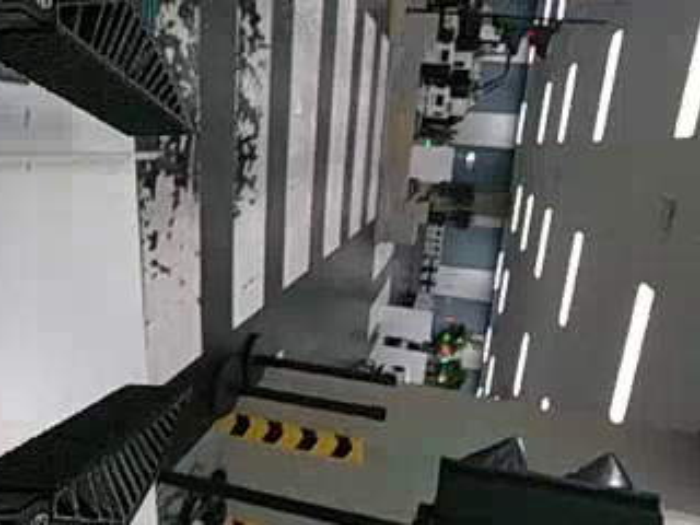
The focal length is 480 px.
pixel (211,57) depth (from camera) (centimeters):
204.3
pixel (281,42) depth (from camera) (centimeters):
271.6
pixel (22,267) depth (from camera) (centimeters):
42.8
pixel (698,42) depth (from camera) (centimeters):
333.3
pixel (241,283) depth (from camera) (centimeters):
264.3
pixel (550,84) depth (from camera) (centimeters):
955.6
